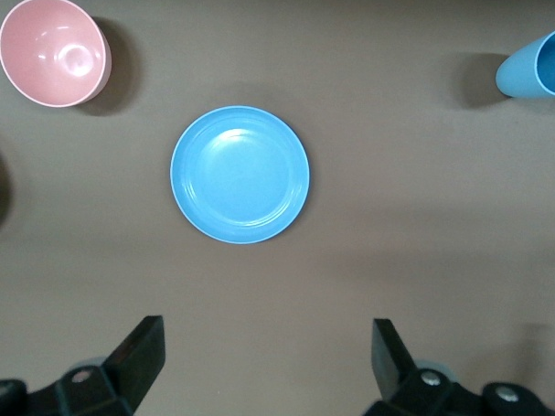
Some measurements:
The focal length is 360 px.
(1) Is the gripper's aim off the blue plate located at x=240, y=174 by no more than 0.05 m? (yes/no)
Solution: no
(2) From where this photo was taken, how far away is the blue plate? Report lengths in m.
Solution: 0.523 m
